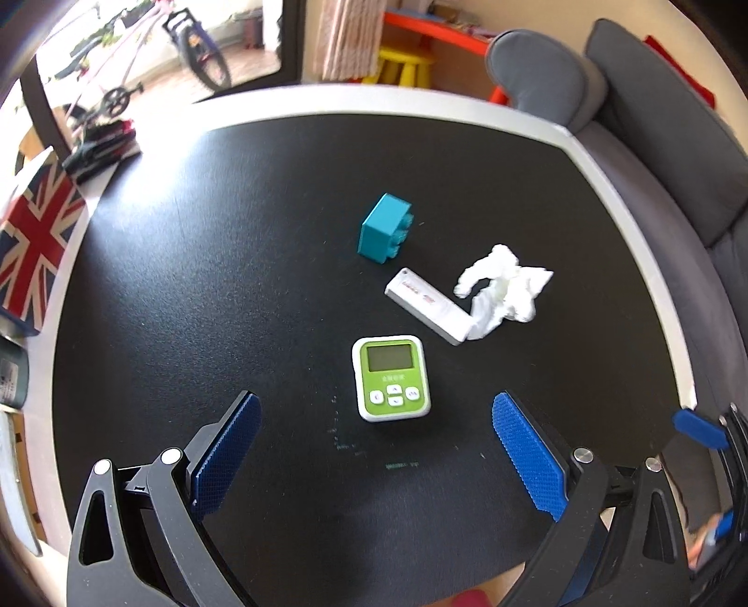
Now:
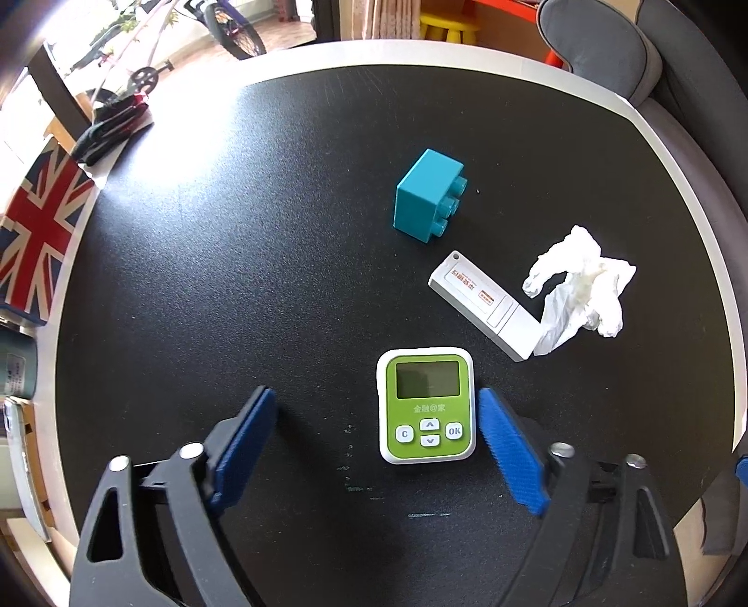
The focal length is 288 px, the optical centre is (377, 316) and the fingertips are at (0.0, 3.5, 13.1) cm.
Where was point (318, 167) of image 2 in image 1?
[299, 205]
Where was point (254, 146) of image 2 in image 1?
[243, 184]
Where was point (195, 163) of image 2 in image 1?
[190, 194]
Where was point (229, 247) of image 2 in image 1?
[230, 266]
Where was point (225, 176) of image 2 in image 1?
[220, 208]
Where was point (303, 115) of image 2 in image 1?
[281, 158]
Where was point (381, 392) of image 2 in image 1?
[356, 368]
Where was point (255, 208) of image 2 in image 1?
[250, 235]
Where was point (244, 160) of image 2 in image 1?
[236, 195]
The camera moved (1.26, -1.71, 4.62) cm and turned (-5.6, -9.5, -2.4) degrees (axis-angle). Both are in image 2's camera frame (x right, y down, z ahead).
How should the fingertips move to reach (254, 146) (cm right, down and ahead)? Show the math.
Match in image 1: (243, 184)
Lens distortion: noticeable, but triangulation still works here
Corrected for the turn = (243, 184) rotated by (5.6, 9.5, 2.4) degrees = (298, 153)
Parallax in x = 298 - 254 = 44 px
Pixels from centre = 298 - 377 = -79 px
Depth = (focal length · move right - pixels from centre · move ahead) / parallax = (288 · 1.26 - (-79) · 4.62) / 44 = (362.88 - (-364.98)) / 44 = 727.86 / 44 = 16.5 cm
Right of the camera ≈ -8.8 cm
Down from the camera ≈ -12.1 cm
Offset = (right, down, depth) - fingertips = (-8.8, -12.1, 16.5) - (0.0, 3.5, 13.1) = (-8.8, -15.6, 3.4) cm
Would closing now pinch that exact spot? no
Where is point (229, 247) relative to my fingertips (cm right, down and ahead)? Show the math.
Match in image 1: (230, 266)
Lens distortion: noticeable, but triangulation still works here
Corrected for the turn = (230, 266) rotated by (5.6, 9.5, 2.4) degrees = (286, 236)
Parallax in x = 286 - 229 = 57 px
Pixels from centre = 286 - 377 = -91 px
Depth = (focal length · move right - pixels from centre · move ahead) / parallax = (288 · 1.26 - (-91) · 4.62) / 57 = (362.88 - (-420.42)) / 57 = 783.3 / 57 = 13.7 cm
Right of the camera ≈ -8.0 cm
Down from the camera ≈ -3.7 cm
Offset = (right, down, depth) - fingertips = (-8.0, -3.7, 13.7) - (0.0, 3.5, 13.1) = (-8.0, -7.2, 0.6) cm
Would closing now pinch that exact spot? no
